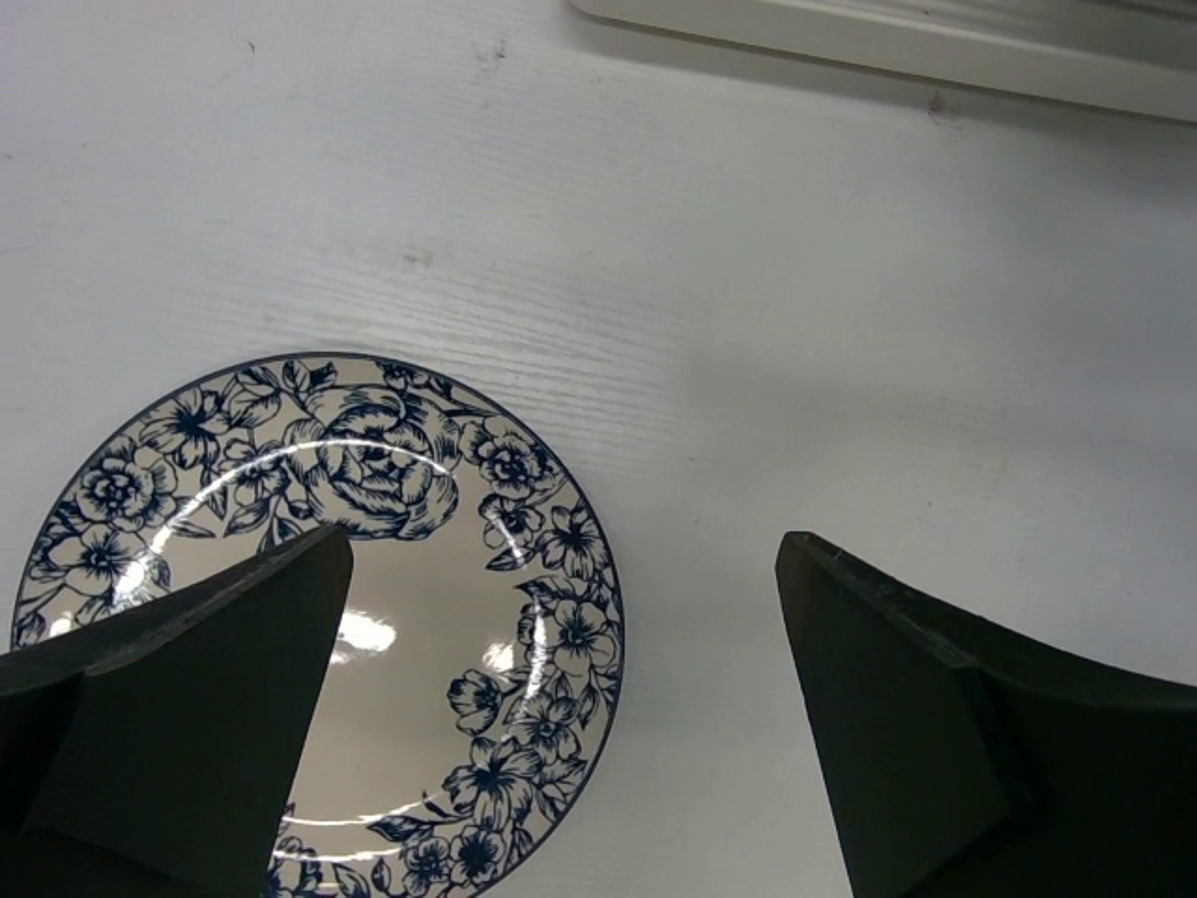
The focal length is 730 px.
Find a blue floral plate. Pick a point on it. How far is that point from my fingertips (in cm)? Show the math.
Where the fingertips would meet: at (564, 544), depth ≈ 14.9 cm
Blue floral plate: at (472, 693), depth ≈ 28.6 cm
Forward = object depth - fingertip depth = 28.6 - 14.9 = 13.7 cm
Right of the fingertips ≈ -4.1 cm
Down from the fingertips ≈ 7.4 cm
Distance = sqrt(forward^2 + right^2 + down^2) = sqrt(13.7^2 + (-4.1)^2 + 7.4^2) = 16.1 cm
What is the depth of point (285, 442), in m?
0.273
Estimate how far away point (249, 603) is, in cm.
10.2
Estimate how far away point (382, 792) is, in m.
0.282
